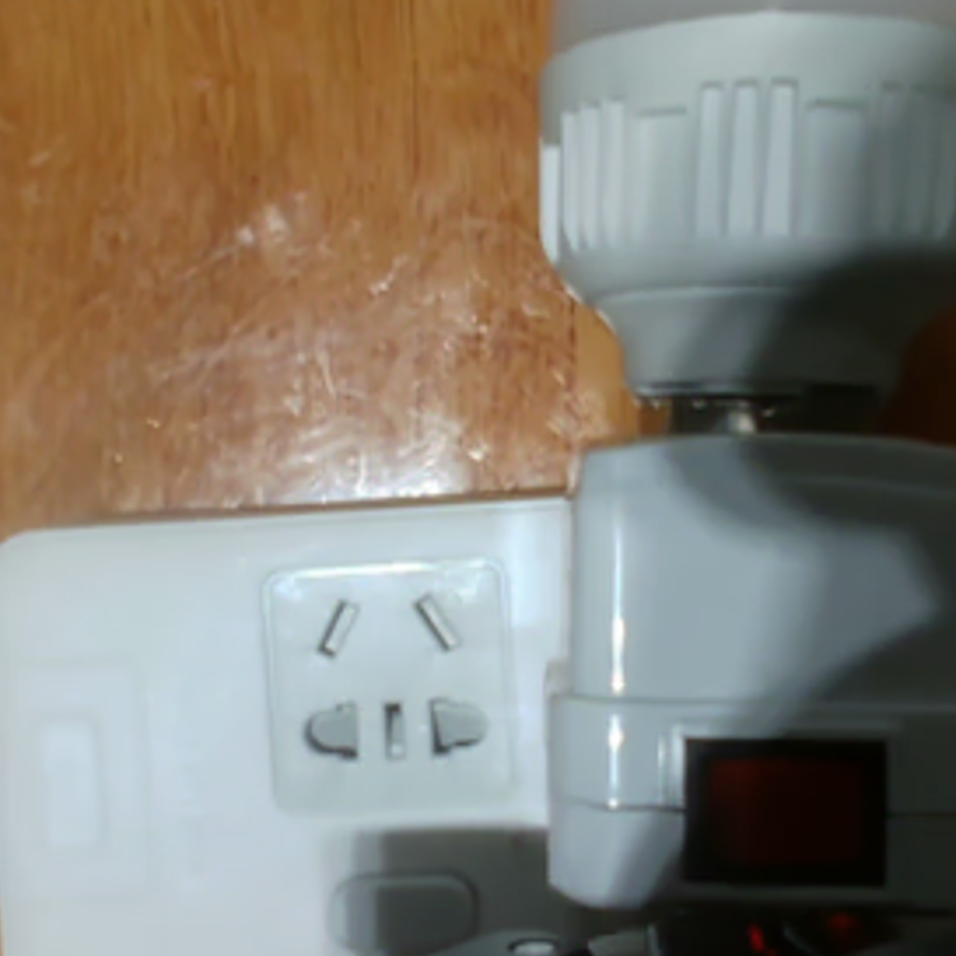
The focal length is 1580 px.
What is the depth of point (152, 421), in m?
0.248
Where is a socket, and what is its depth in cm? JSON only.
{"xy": [393, 677], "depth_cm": 21.8}
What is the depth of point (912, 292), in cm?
15.5
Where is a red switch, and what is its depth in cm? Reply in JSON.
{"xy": [772, 814], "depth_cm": 14.9}
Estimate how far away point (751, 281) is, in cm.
15.2
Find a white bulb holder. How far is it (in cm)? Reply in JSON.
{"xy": [772, 705], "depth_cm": 15.0}
